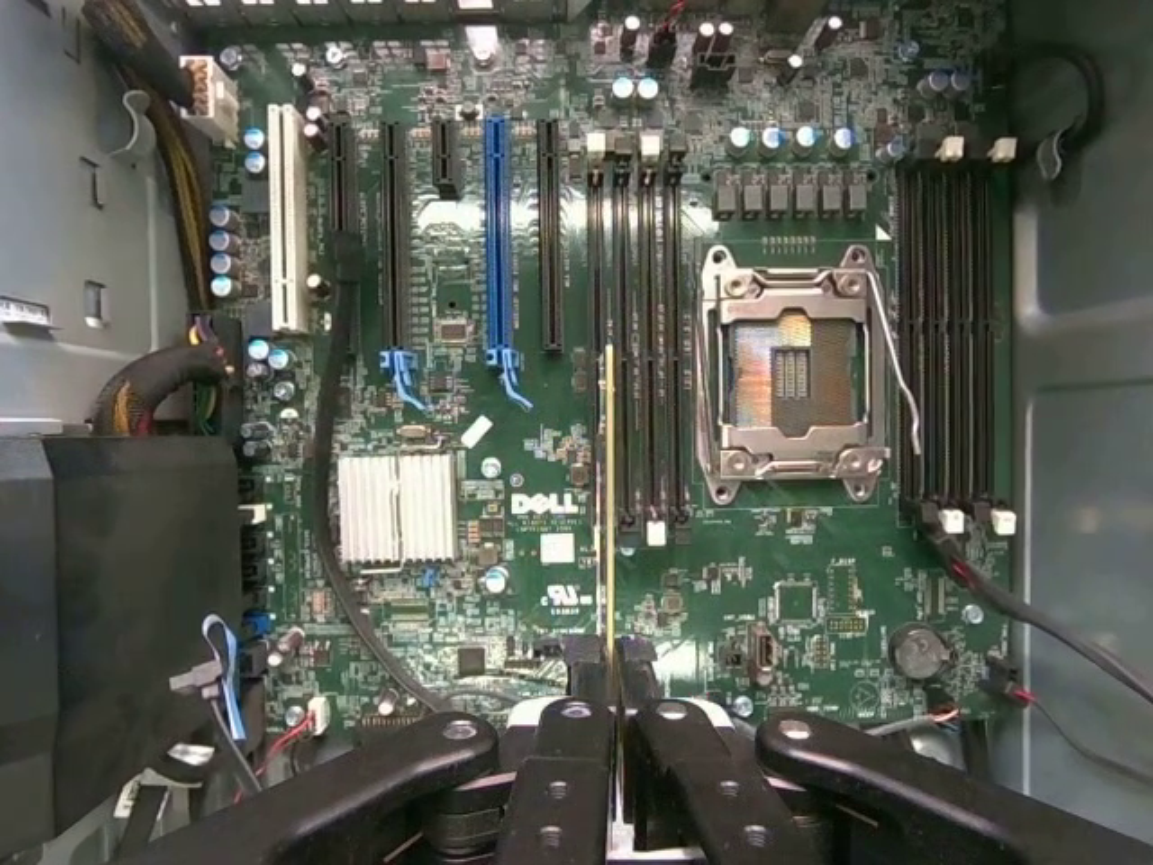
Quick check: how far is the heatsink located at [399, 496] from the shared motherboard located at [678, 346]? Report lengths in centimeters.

approx. 12.6 cm

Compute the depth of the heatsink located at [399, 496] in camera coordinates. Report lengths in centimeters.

approx. 28.0 cm

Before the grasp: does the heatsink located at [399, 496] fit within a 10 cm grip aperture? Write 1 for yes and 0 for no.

1

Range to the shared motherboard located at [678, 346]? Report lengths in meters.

approx. 0.284 m

